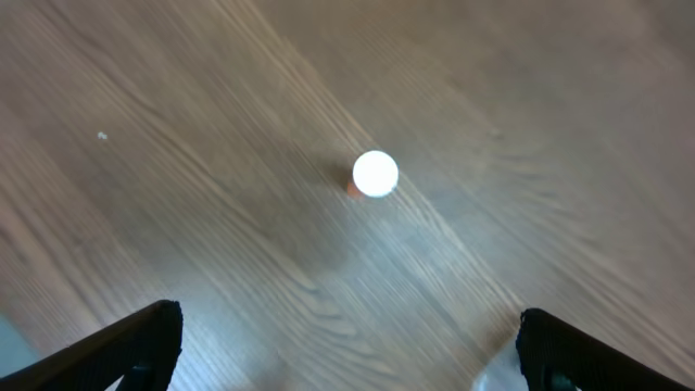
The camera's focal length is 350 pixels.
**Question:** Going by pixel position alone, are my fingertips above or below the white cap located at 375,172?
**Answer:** Below.

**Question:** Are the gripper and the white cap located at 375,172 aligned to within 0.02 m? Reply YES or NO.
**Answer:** NO.

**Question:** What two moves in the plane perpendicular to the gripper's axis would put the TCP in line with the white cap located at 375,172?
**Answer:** Right by 20 mm, then down by 30 mm.

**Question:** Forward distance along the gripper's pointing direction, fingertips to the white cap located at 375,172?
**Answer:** 181 mm.

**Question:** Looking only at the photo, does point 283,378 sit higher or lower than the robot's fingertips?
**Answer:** Lower.

